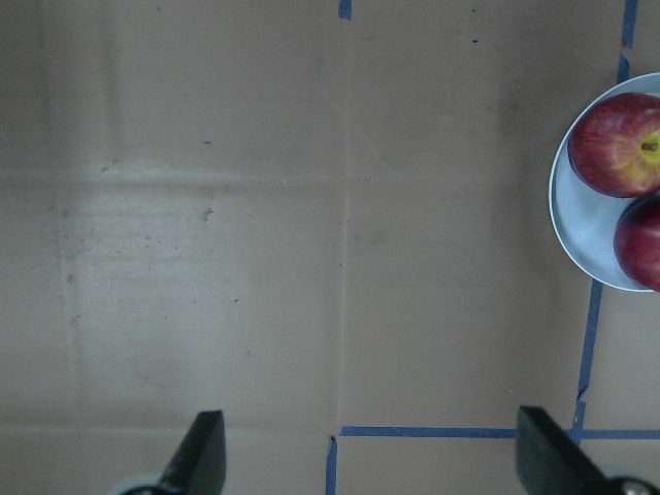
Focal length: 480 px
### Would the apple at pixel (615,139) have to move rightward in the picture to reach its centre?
no

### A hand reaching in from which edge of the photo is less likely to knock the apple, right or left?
left

